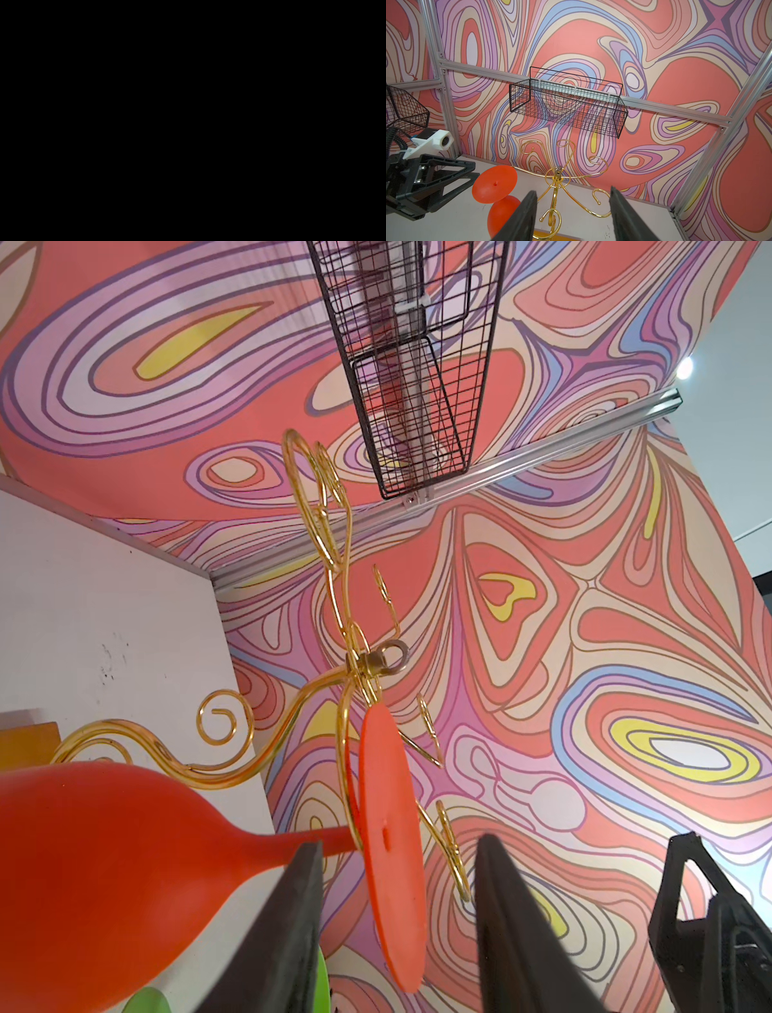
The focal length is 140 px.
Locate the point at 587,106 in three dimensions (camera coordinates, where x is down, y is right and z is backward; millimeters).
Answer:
(-60, 68, -605)

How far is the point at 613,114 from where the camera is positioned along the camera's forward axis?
551mm

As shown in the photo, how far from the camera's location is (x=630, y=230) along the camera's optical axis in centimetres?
6.4

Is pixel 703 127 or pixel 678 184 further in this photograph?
pixel 678 184

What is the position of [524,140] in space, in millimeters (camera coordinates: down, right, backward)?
(99, -255, -711)

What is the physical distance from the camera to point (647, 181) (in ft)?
2.225

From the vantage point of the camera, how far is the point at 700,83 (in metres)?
0.501

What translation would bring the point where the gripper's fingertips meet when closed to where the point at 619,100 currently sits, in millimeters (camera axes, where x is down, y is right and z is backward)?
(-124, 184, -433)

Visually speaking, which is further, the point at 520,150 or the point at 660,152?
the point at 520,150

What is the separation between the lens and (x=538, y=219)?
1.752 ft

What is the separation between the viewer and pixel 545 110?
25.30 inches

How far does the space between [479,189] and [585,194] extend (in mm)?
531

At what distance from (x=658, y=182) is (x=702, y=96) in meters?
0.413

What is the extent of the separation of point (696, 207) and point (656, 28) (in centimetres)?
71.7

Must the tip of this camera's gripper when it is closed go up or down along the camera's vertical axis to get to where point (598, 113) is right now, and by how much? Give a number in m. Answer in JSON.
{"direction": "up", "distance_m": 0.081}

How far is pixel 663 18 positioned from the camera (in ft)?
1.531

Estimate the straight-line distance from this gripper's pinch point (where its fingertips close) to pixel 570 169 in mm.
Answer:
663

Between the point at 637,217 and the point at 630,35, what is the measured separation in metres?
0.576

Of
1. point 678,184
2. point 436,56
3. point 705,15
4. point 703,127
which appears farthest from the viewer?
point 678,184

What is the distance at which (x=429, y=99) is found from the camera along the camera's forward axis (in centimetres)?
60.8

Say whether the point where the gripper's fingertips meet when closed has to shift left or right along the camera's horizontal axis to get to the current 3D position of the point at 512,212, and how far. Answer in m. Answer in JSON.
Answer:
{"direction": "left", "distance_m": 0.134}

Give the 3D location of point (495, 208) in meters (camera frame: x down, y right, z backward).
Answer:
(0.181, -0.170, -0.298)

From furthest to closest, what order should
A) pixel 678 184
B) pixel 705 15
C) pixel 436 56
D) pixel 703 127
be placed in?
1. pixel 678 184
2. pixel 436 56
3. pixel 703 127
4. pixel 705 15

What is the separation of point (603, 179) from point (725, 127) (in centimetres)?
53.3

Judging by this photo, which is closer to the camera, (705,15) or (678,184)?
(705,15)

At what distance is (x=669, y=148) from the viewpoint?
606mm

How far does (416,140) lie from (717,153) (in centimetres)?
92.3
